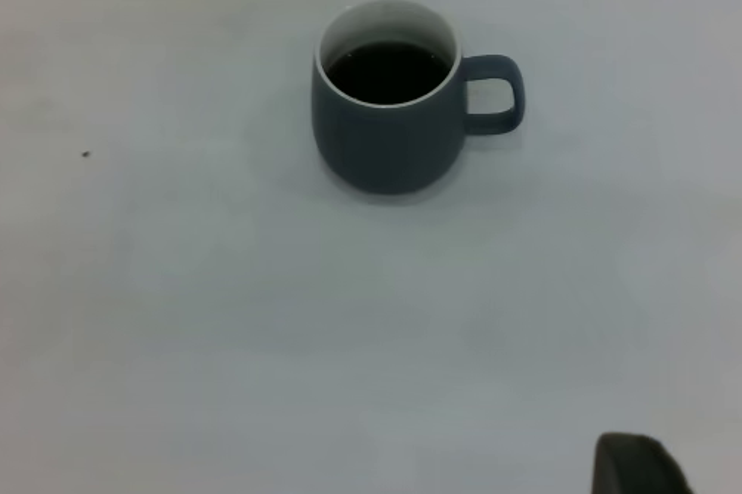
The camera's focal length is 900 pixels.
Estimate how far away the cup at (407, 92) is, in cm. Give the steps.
Physical span: about 11.1 cm
Opposite edges: (351, 7), (453, 162)
Span in the image = sqrt((453 - 351)^2 + (162 - 7)^2) = 186 px
Depth = focal length * physical span / span in the image = 900 * 11.1 / 186 = 53.7 cm
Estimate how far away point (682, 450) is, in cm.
48.8
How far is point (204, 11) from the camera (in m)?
0.645
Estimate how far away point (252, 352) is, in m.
0.518
